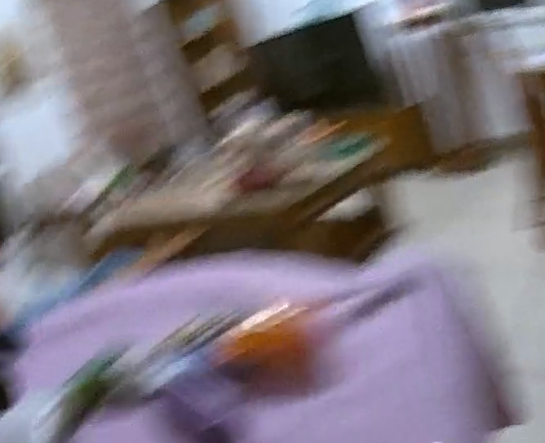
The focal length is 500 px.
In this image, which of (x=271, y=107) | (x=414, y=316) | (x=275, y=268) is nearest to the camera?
(x=414, y=316)

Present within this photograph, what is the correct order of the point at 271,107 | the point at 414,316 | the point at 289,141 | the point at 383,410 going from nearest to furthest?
the point at 383,410
the point at 414,316
the point at 289,141
the point at 271,107

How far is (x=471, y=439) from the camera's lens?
0.733 ft

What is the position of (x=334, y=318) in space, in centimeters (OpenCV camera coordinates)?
(4.5, 6.9, 35.5)

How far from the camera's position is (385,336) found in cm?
32.2

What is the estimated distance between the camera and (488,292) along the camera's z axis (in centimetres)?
173.6

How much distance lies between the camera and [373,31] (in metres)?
3.383

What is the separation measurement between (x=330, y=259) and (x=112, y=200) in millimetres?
1858

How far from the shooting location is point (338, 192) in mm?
2146

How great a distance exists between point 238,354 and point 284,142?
222.1 centimetres

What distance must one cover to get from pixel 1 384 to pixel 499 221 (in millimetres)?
2425

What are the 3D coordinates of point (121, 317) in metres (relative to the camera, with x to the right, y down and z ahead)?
(-0.151, 0.093, 0.483)

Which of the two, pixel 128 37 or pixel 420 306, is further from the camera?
pixel 128 37

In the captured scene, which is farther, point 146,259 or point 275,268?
point 146,259

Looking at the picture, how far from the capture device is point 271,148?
2490 millimetres

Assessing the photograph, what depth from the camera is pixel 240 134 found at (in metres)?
2.714

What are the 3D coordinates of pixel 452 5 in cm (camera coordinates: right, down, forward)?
(128.2, -162.7, 328.4)

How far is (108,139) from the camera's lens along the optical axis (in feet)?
13.604

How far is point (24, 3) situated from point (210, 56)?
5.640ft

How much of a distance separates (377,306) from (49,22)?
4.297 m

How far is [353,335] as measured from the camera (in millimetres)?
330

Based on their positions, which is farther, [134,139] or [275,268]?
[134,139]

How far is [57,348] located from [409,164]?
325.2cm
